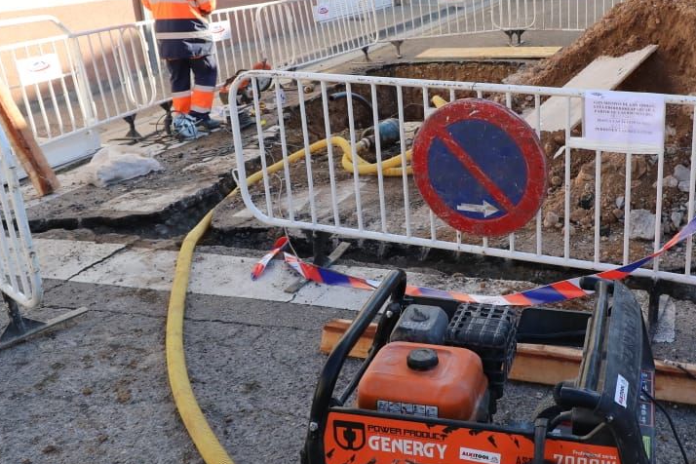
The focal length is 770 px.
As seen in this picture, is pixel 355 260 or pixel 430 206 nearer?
pixel 430 206

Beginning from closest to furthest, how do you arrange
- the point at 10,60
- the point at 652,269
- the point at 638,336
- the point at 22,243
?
1. the point at 638,336
2. the point at 652,269
3. the point at 22,243
4. the point at 10,60

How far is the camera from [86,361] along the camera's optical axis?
13.1ft

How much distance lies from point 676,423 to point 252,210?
2.82 meters

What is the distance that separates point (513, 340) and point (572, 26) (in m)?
11.3

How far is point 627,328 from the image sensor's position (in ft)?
7.73

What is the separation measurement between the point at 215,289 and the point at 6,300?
0.99 meters

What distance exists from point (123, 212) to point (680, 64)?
5.07 metres

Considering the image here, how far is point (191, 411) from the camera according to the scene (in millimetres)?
3341

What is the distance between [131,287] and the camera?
4.74 metres

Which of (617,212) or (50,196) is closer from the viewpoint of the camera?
(617,212)

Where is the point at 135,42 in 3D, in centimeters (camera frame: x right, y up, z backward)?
(-263, 246, -1030)

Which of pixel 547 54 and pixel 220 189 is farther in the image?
pixel 547 54

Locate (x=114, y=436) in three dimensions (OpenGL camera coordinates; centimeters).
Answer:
(-89, -79, -341)

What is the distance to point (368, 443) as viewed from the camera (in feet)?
7.48

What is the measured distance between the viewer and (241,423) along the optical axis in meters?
3.36

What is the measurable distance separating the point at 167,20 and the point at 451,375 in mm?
6491

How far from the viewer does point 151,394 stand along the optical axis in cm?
366

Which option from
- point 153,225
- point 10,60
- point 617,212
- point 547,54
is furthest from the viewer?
point 547,54

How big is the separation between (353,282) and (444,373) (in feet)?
5.17

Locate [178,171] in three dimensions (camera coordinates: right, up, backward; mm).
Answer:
(-1391, 553, -6968)

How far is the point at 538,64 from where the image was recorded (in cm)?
871

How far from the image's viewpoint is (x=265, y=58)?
9.17m
